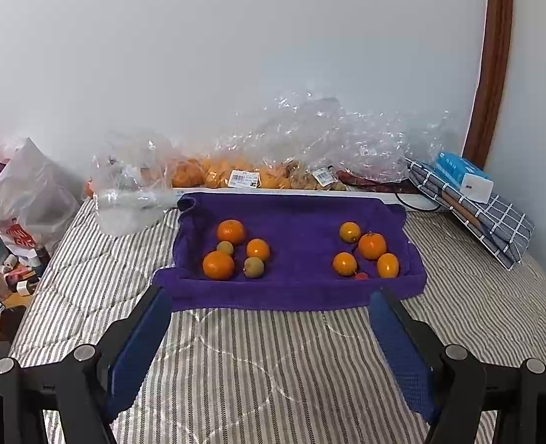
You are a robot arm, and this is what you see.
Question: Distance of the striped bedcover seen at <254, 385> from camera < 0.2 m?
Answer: No

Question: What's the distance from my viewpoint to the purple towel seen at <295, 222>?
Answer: 0.513 m

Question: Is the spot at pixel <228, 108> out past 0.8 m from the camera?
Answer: No

